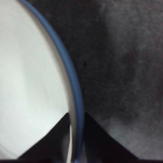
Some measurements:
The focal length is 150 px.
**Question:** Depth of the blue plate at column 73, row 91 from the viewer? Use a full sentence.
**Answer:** The estimated depth of the blue plate at column 73, row 91 from the camera is 11.4 cm.

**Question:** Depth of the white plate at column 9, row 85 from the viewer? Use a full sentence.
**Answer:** The estimated depth of the white plate at column 9, row 85 from the camera is 16.0 cm.

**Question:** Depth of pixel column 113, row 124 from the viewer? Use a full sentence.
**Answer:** The estimated depth of pixel column 113, row 124 from the camera is 12.8 cm.

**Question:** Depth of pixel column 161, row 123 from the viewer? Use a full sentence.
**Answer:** The estimated depth of pixel column 161, row 123 from the camera is 11.0 cm.

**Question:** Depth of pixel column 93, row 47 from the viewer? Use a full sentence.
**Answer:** The estimated depth of pixel column 93, row 47 from the camera is 12.3 cm.

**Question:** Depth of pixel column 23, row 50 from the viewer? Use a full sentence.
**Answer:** The estimated depth of pixel column 23, row 50 from the camera is 13.9 cm.

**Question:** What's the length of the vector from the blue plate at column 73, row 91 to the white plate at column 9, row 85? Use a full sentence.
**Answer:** From the blue plate at column 73, row 91 to the white plate at column 9, row 85 it is 8.5 cm.

